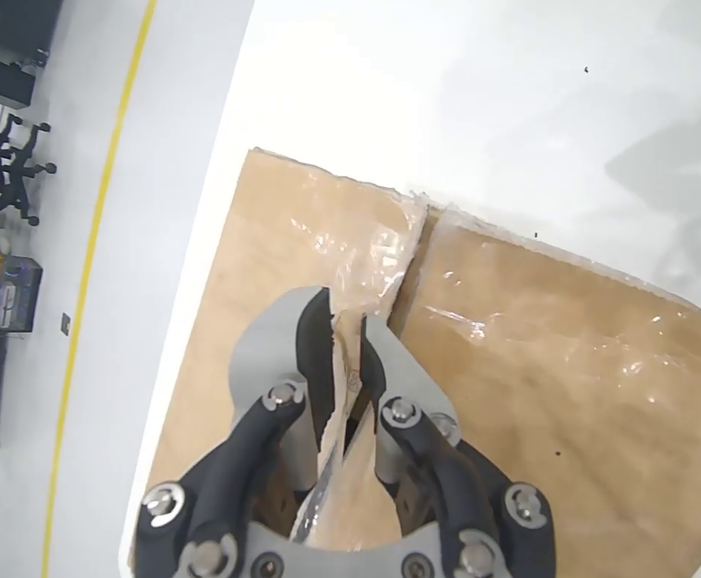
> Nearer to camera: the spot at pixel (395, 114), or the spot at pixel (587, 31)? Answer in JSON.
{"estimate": "spot at pixel (587, 31)"}
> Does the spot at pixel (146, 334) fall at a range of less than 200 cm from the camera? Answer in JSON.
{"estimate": true}
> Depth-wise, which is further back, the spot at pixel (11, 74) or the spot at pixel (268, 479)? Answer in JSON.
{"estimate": "spot at pixel (11, 74)"}
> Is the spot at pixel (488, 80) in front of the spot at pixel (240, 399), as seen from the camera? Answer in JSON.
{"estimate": false}
